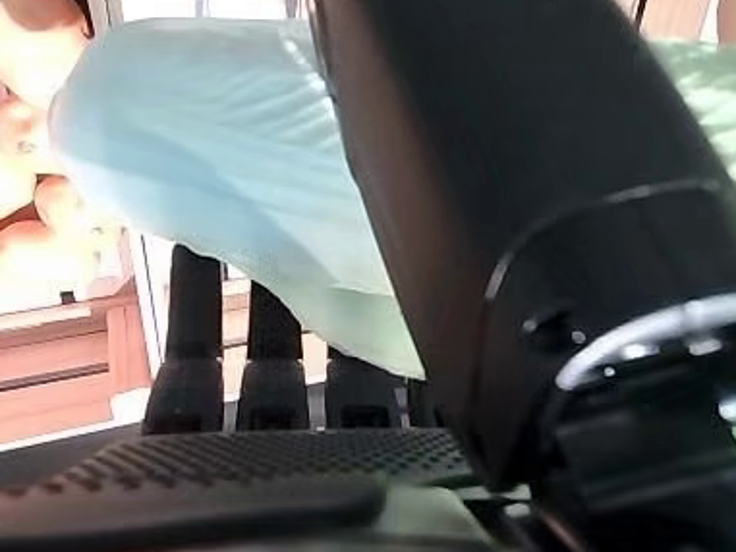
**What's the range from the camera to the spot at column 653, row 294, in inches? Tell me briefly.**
It's about 1.9 in away.

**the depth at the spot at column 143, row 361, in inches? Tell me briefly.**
It's about 16.7 in away.

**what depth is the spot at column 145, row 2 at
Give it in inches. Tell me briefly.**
15.2 in, roughly.

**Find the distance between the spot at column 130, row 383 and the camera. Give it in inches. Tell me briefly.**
It's 16.1 in away.

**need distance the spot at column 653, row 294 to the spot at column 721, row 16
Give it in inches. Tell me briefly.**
approx 23.7 in

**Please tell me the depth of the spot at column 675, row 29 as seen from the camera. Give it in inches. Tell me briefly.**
It's about 18.6 in away.

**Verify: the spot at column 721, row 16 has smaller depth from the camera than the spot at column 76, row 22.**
no

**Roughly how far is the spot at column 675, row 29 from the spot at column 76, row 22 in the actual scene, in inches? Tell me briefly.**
Looks like 17.1 in.

